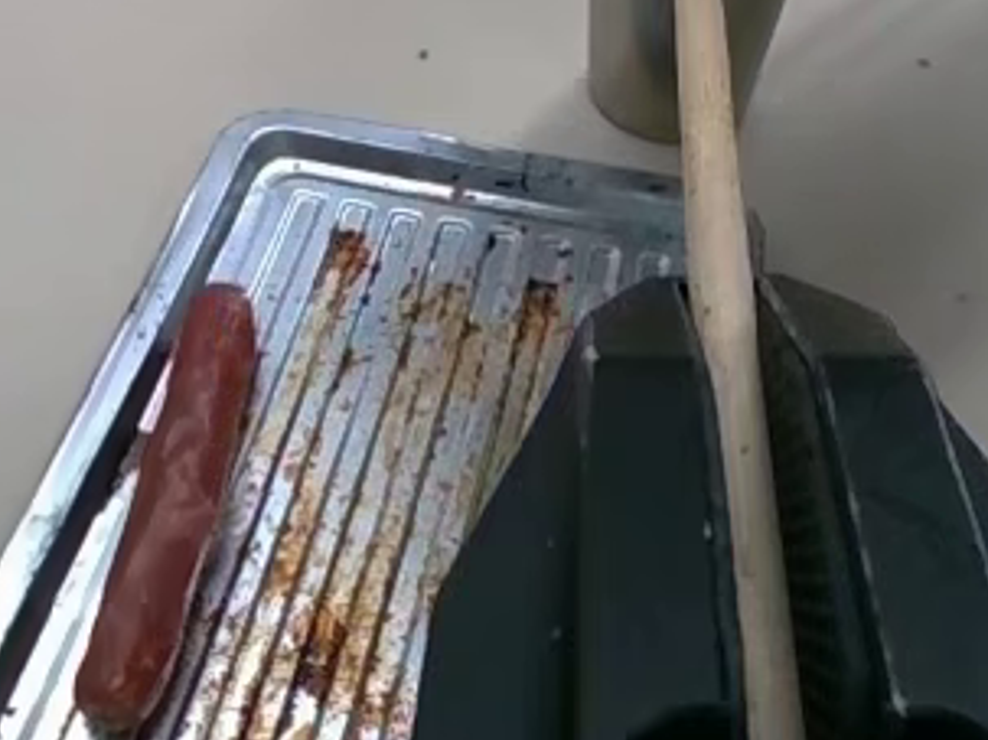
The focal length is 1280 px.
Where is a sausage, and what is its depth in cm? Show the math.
Location: (187, 458)
Opposite edges: (134, 499), (216, 522)
Span in the image = sqrt((216 - 134)**2 + (522 - 499)**2) = 85 px
Actual span ~ 1.6 cm
Depth = focal length * actual span / span in the image = 1280 * 1.6 / 85 = 24.1 cm
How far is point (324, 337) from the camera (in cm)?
28.8
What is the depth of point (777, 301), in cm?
8.5
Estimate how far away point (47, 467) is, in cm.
26.0
